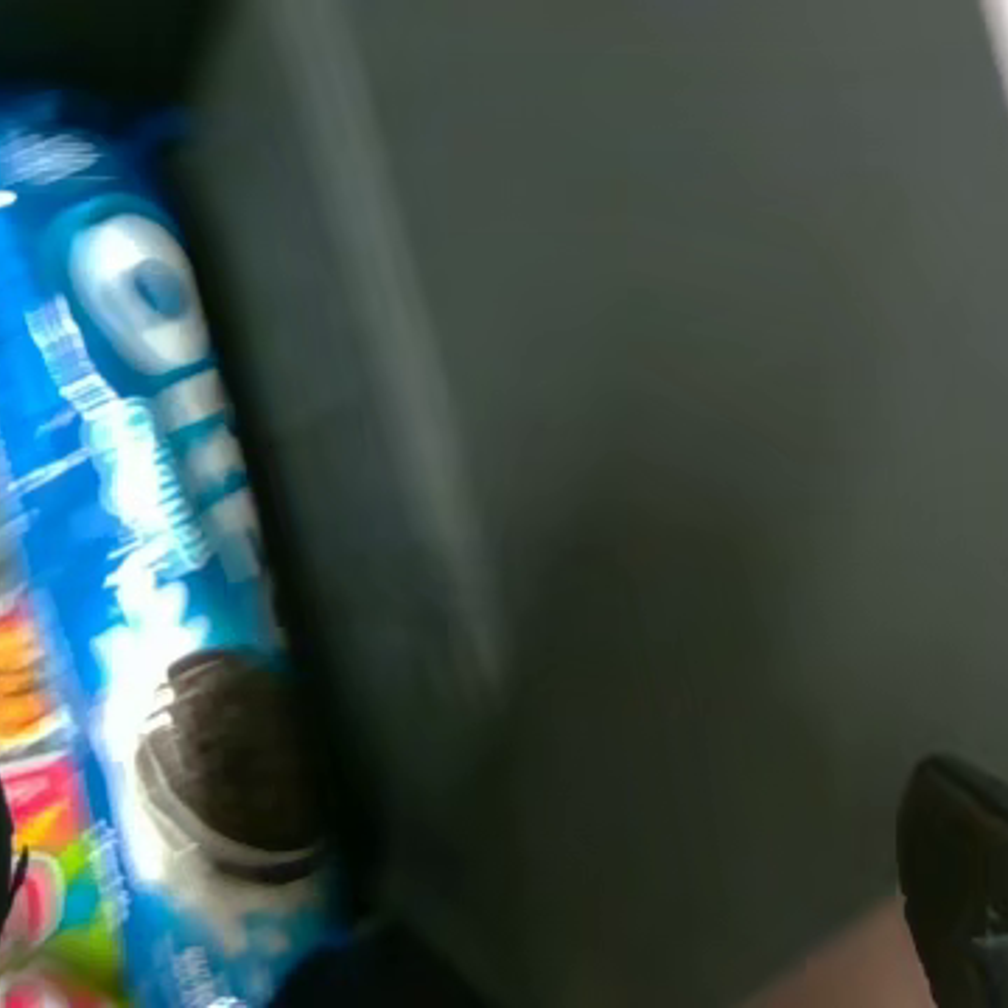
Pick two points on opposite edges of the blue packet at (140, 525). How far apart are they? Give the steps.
Physical size ≈ 4.1 cm
Edges: (22, 562), (247, 493)
Size in the image = sqrt((247 - 22)^2 + (562 - 493)^2) = 235 px
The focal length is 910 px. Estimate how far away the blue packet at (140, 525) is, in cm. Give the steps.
Depth = focal length * physical size / size in the image = 910 * 4.1 / 235 = 15.9 cm
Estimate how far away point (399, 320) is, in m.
0.141
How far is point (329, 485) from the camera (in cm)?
17.5
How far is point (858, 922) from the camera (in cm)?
17.1
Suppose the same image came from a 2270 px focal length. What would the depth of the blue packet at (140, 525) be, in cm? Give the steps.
Depth = focal length * physical size / size in the image = 2270 * 4.1 / 235 = 39.6 cm
